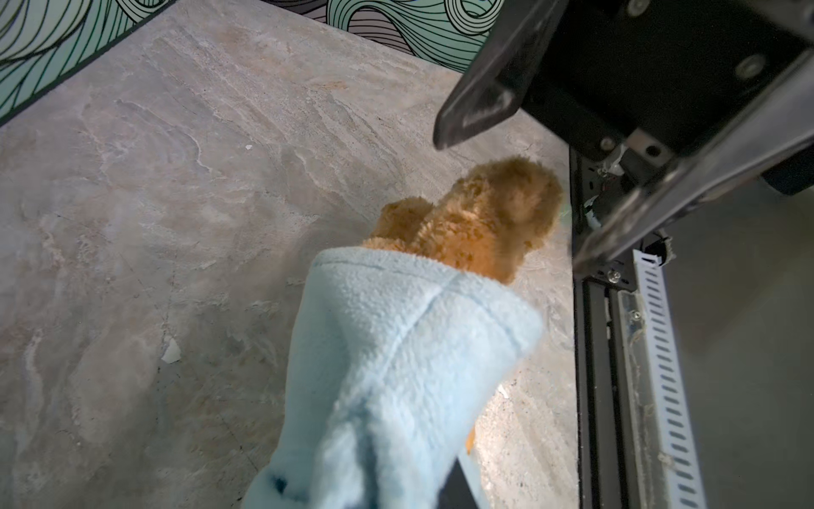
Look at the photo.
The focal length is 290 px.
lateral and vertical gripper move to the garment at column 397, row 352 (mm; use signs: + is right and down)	(0, -39)
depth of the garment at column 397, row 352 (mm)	69
